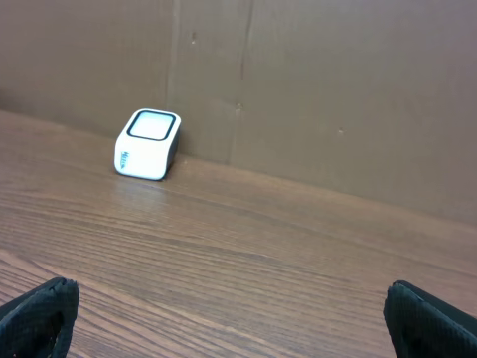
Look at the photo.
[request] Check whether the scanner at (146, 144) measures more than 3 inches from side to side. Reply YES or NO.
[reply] YES
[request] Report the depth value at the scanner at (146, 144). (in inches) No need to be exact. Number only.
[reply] 21
